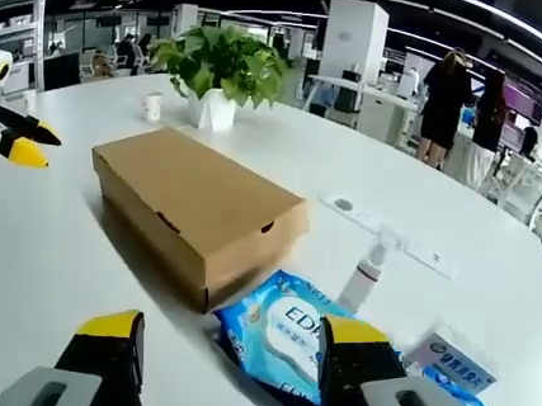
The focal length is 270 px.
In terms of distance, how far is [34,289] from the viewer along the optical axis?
0.215 meters

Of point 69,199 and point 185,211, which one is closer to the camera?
point 185,211

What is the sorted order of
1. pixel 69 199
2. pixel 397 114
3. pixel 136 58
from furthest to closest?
pixel 136 58
pixel 397 114
pixel 69 199

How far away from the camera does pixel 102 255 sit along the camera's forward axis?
29.3 cm

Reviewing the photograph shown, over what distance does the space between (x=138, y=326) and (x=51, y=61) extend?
284.3 centimetres

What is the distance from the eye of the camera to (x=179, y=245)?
23.8cm

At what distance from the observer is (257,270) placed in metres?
0.305

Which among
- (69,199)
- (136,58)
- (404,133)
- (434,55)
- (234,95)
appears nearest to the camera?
(69,199)

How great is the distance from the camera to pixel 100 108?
80.2cm

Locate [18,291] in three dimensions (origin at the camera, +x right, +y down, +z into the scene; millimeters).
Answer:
(-297, 115, 202)

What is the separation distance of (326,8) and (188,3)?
3335 mm

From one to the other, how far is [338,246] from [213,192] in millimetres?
219

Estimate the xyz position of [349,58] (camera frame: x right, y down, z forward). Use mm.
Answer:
(1696, -2868, 4734)

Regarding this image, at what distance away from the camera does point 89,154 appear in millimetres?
507

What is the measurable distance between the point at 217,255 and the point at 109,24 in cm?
692.9

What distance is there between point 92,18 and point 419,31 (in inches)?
303.37

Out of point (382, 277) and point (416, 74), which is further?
point (416, 74)

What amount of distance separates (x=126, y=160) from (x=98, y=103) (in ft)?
2.631

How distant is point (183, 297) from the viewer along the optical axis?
279 mm

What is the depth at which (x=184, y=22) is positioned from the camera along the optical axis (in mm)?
4961

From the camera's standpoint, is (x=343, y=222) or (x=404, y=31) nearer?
(x=343, y=222)

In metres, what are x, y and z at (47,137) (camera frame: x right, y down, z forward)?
(-0.298, -0.087, 0.261)

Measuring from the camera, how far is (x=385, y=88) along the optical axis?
4353 mm
